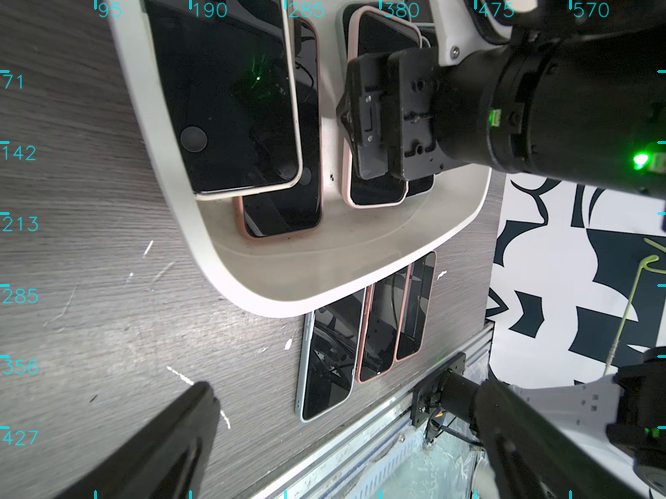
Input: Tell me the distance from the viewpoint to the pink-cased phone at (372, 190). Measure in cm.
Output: It's 26.5 centimetres away.
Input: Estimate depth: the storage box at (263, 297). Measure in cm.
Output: Approximately 13.5 centimetres.
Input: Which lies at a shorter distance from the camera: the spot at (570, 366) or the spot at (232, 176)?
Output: The spot at (232, 176) is nearer.
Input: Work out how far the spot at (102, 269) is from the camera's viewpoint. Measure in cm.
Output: Roughly 15.6 centimetres.
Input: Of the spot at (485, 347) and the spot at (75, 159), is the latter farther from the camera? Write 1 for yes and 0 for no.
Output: 0
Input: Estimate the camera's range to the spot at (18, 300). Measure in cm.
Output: Its depth is about 13.7 centimetres.
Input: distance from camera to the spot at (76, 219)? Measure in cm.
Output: Roughly 14.6 centimetres.
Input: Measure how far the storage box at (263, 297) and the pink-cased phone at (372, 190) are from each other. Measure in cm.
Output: Just about 16.6 centimetres.
